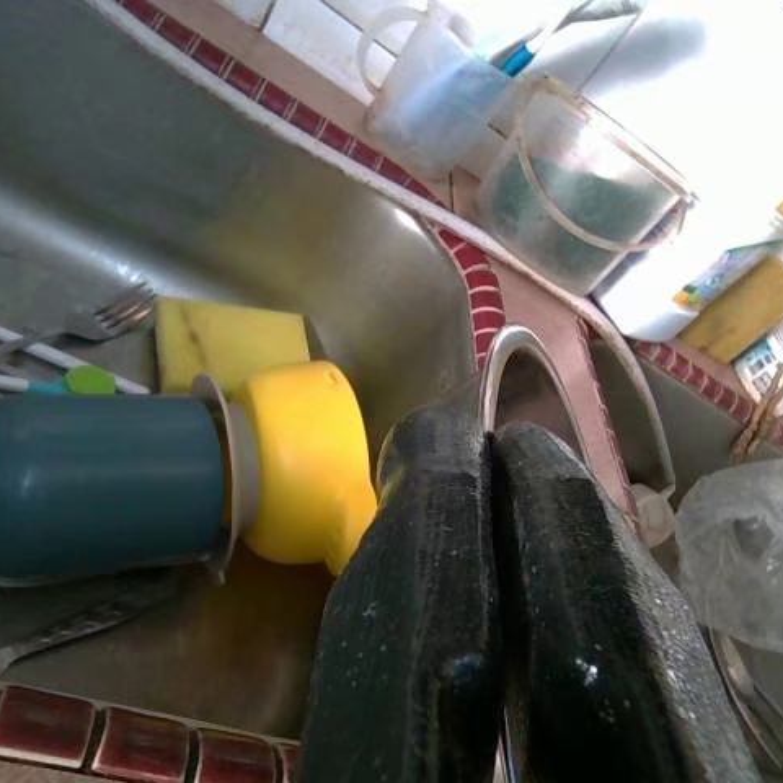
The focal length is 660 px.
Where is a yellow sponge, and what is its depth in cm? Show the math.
Pixel: (224, 341)
Endpoints: (157, 343), (310, 356)
Size in the image = sqrt((310 - 157)^2 + (356 - 343)^2) = 154 px
Real size ≈ 9.2 cm
Depth = focal length * real size / size in the image = 660 * 9.2 / 154 = 39.4 cm
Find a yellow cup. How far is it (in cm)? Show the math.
Pixel: (307, 457)
Endpoints: (293, 363), (313, 564)
Size in the image = sqrt((313 - 293)^2 + (564 - 363)^2) = 202 px
Real size ≈ 9.9 cm
Depth = focal length * real size / size in the image = 660 * 9.9 / 202 = 32.3 cm
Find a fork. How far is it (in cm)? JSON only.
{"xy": [36, 335], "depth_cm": 35.8}
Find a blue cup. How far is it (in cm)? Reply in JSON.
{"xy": [87, 485], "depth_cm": 25.6}
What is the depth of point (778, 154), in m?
0.382
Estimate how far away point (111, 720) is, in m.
0.134
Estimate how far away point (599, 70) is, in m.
0.433
